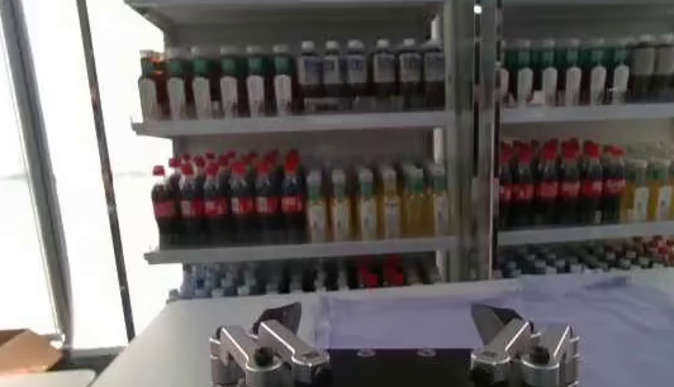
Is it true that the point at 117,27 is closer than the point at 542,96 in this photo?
No

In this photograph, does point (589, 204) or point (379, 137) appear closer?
point (589, 204)

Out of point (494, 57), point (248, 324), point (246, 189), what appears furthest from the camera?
point (246, 189)

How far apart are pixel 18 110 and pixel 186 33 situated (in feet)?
2.79

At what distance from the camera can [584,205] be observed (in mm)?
1218

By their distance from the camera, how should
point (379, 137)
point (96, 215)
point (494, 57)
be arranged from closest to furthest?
point (494, 57) < point (379, 137) < point (96, 215)

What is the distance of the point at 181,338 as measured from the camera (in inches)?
21.11

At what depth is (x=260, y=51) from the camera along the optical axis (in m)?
1.18

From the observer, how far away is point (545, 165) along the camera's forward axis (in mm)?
1201

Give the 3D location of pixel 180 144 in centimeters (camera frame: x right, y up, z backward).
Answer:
(-54.7, 16.9, -150.7)

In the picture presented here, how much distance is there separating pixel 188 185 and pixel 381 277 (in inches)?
24.60

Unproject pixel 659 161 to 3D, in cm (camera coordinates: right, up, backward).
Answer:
(98.3, 9.9, -121.1)

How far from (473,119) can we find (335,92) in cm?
39.0

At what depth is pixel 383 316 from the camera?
0.57 metres

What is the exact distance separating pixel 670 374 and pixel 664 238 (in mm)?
1309

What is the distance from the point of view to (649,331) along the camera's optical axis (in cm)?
49.2

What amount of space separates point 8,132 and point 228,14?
1.14 m

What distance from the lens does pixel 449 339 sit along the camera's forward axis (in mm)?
504

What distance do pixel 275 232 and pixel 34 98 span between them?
1267 millimetres

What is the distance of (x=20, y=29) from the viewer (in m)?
1.71

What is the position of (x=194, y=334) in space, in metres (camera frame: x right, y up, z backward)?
(-0.184, -0.183, -0.545)

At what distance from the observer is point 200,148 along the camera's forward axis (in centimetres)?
150.7

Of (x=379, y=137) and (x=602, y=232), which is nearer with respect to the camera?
(x=602, y=232)
